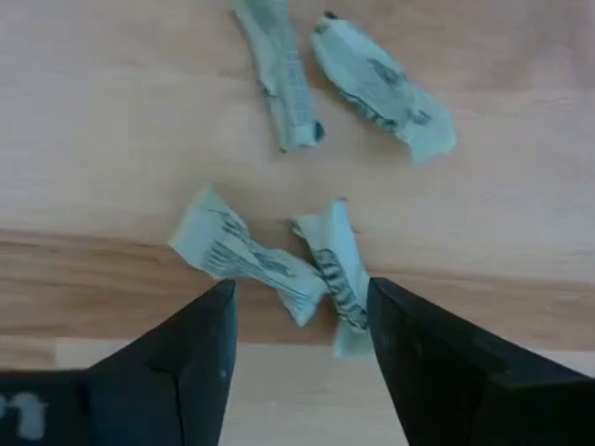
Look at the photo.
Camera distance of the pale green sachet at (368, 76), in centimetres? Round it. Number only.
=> 13
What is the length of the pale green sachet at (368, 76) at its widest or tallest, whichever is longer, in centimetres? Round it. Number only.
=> 6
